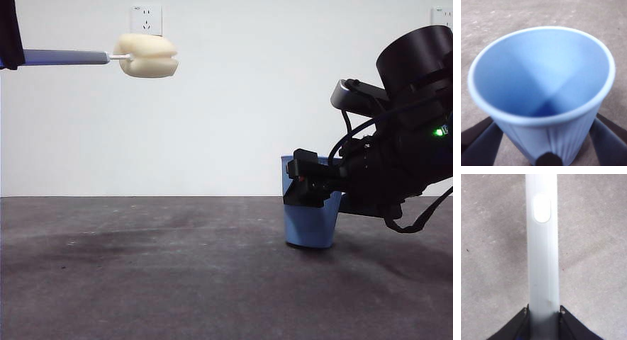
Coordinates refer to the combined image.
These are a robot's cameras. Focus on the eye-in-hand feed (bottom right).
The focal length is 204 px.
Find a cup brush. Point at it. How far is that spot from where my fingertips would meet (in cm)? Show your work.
Where the fingertips would meet: pixel (544, 312), depth ≈ 13.3 cm
Cup brush: pixel (542, 243), depth ≈ 11.5 cm
Ahead = object depth - fingertip depth = 11.5 - 13.3 = -1.8 cm
Right of the fingertips ≈ -0.1 cm
Down from the fingertips ≈ -4.2 cm
Total distance = √(ahead² + right² + down²) = √((-1.8)² + (-0.1)² + (-4.2)²) = 4.6 cm
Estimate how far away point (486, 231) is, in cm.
34.1
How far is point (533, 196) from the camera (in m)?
0.115
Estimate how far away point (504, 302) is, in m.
0.318
